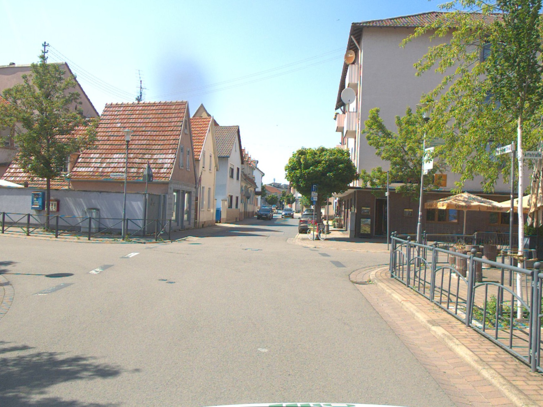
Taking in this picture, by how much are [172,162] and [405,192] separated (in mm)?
13039

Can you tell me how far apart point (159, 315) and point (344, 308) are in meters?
2.96

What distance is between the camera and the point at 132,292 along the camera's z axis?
1052cm

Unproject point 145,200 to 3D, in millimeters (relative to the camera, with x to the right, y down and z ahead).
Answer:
(-6066, -145, 26599)

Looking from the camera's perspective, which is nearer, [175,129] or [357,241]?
[357,241]

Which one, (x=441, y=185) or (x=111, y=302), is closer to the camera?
(x=111, y=302)

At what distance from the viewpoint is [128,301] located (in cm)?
960

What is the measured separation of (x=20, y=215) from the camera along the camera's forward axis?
94.1ft

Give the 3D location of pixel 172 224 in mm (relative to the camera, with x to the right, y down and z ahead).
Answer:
(-5714, 1134, 31665)

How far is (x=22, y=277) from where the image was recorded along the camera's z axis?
12802 millimetres

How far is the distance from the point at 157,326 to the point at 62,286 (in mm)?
4761

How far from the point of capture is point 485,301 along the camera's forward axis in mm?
8889

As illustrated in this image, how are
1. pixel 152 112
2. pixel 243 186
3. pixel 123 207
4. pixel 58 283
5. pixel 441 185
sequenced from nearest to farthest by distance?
1. pixel 58 283
2. pixel 123 207
3. pixel 441 185
4. pixel 152 112
5. pixel 243 186

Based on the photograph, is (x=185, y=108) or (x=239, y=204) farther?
(x=239, y=204)

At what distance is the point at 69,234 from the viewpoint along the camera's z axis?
25.9m

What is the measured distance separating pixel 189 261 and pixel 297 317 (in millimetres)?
8191

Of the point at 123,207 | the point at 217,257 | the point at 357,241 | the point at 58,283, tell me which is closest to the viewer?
the point at 58,283

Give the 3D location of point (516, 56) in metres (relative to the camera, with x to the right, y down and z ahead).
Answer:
(3.63, -2.09, 8.05)

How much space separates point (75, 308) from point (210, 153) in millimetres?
33802

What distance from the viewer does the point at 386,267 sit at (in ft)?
51.3

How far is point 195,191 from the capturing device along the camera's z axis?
37.8 m

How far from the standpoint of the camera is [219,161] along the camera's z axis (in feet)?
166

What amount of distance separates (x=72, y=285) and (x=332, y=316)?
244 inches
